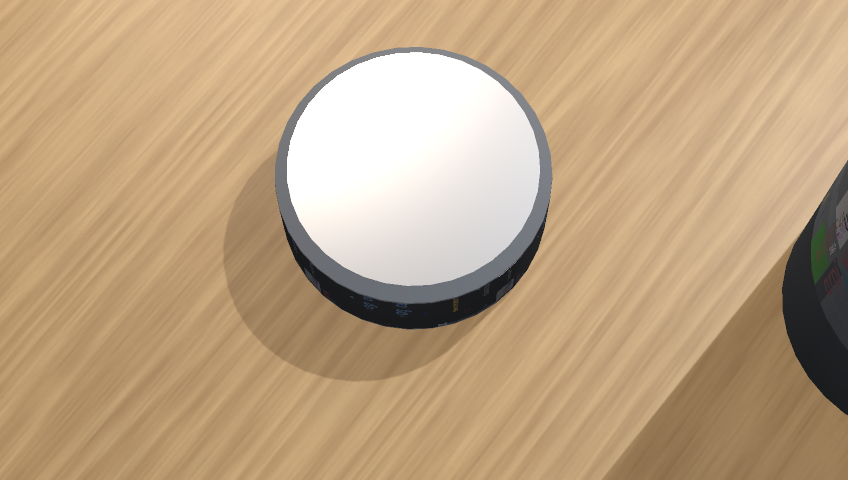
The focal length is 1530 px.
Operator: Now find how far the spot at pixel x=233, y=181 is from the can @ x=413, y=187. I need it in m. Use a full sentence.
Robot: The can @ x=413, y=187 and the spot at pixel x=233, y=181 are 0.07 m apart.
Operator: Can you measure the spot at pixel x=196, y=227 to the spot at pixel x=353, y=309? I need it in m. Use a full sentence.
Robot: distance from the spot at pixel x=196, y=227 to the spot at pixel x=353, y=309 is roughly 0.06 m
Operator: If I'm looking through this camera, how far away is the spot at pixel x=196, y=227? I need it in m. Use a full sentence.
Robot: From where the picture was taken, the spot at pixel x=196, y=227 is about 0.50 m away.
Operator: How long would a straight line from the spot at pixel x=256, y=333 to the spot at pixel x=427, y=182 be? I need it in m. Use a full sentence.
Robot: The vector from the spot at pixel x=256, y=333 to the spot at pixel x=427, y=182 has a length of 0.07 m.
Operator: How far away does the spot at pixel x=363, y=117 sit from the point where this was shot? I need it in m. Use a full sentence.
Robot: In camera coordinates, the spot at pixel x=363, y=117 has a depth of 0.47 m.
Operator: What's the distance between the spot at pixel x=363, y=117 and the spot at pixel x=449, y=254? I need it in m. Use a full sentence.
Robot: Taking depth into account, the spot at pixel x=363, y=117 and the spot at pixel x=449, y=254 are 0.05 m apart.
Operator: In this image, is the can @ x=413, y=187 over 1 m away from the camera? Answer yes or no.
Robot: No.
